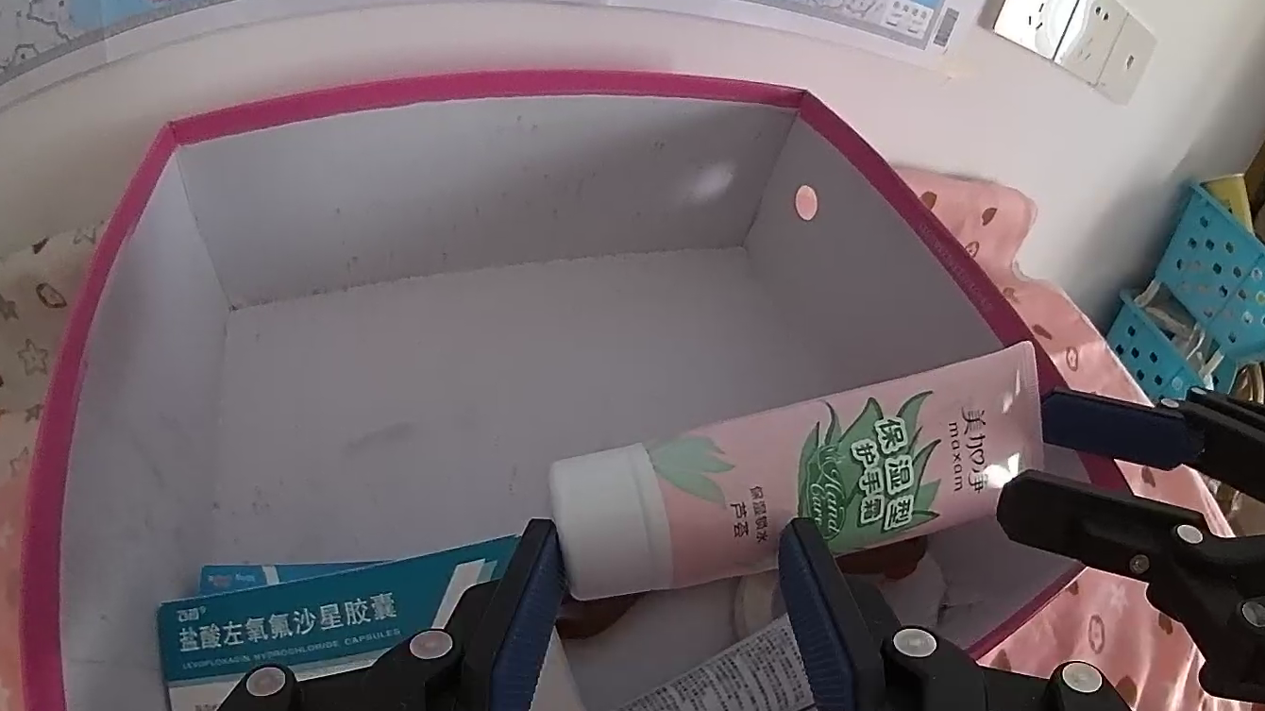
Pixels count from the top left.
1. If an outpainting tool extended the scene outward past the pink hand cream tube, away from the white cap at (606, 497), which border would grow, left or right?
Right.
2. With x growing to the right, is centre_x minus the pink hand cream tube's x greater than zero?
No.
